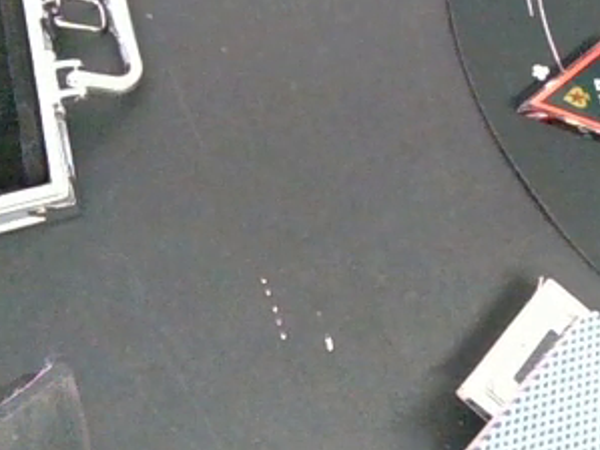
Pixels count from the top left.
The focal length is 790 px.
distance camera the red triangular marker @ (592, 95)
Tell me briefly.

Depth: 15.2in.

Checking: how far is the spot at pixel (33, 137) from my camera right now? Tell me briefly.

14.0in, roughly.

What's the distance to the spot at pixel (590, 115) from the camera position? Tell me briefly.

15.0in from the camera.

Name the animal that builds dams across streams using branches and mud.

The beaver builds dams from branches and mud.

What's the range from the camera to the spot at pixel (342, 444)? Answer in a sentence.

Its depth is about 13.8in.

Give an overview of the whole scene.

A dark grey surface is seen from above, mostly empty with a few tiny white specks near the middle. Around the edges are part of a silver-framed case with a handle, a red-bordered dark item with a pointed corner, a white box beside a patterned item, and something clear at the bottom left.

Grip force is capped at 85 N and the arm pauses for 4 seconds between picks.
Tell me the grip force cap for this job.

The grip force is capped at 85 N.

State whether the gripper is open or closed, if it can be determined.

can't tell, no clear view of it

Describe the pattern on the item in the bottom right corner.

small blue dots or checks on white

